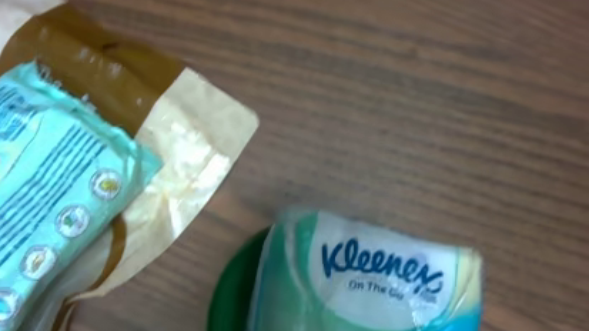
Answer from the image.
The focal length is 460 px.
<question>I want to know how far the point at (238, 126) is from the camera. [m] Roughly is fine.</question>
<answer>0.22 meters</answer>
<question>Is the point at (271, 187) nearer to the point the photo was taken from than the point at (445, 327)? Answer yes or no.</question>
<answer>no</answer>
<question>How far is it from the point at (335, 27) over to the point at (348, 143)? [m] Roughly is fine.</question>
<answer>0.06 meters</answer>
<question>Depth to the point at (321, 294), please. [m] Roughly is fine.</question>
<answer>0.11 meters</answer>
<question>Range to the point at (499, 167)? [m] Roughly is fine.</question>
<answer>0.23 meters</answer>
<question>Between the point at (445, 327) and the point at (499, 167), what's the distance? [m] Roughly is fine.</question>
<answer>0.14 meters</answer>
